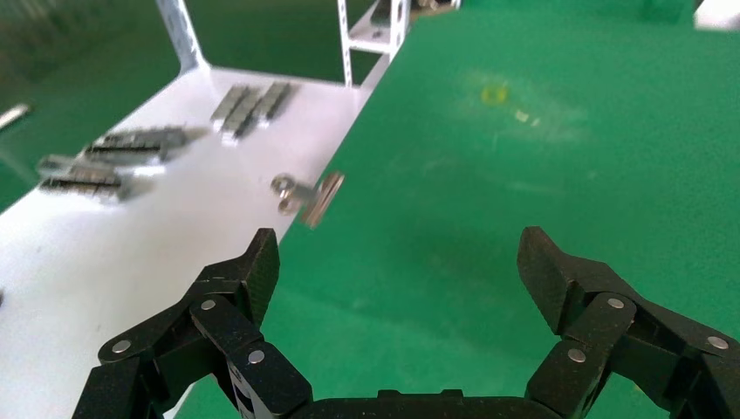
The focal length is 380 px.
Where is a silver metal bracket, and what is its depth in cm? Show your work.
Location: (299, 194)
Edges: (277, 176), (330, 202)
Size in pixels = √((330 - 277)² + (202 - 176)²) = 59 px
Actual size ≈ 5.7 cm
Distance = focal length × actual size / size in pixels = 380 × 5.7 / 59 = 36.7 cm
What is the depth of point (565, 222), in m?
0.36
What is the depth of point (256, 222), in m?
0.49
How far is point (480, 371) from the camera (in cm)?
25.5
